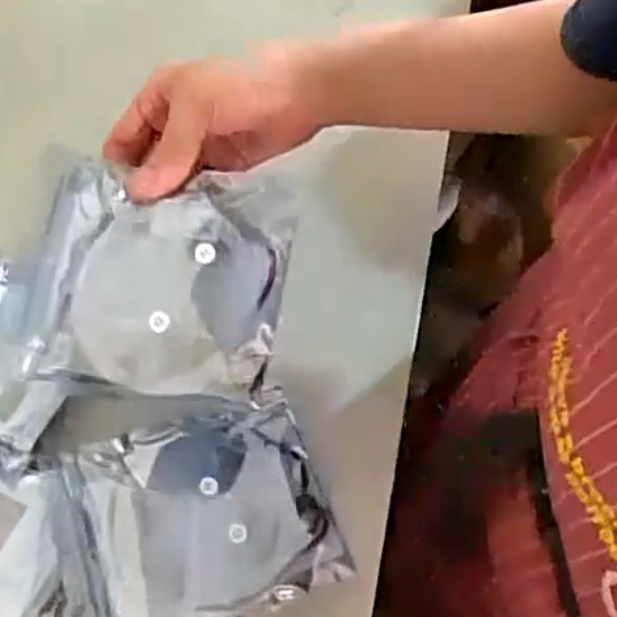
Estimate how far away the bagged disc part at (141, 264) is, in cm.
41.3
